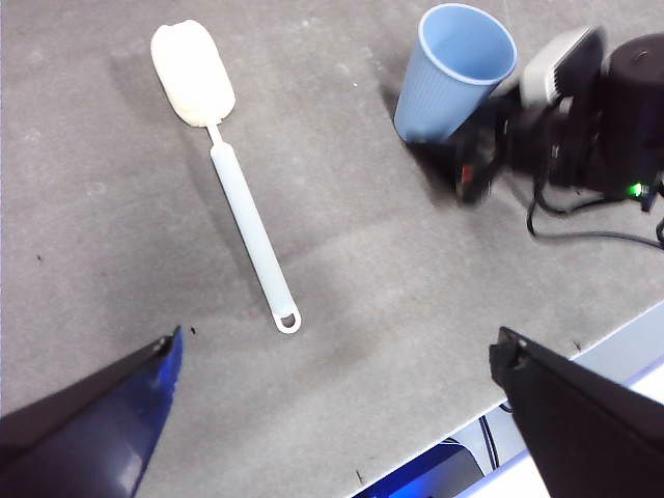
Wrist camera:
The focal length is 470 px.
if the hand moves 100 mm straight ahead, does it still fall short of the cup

yep

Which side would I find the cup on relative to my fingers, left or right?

right

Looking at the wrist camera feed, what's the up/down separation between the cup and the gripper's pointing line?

up 69 mm

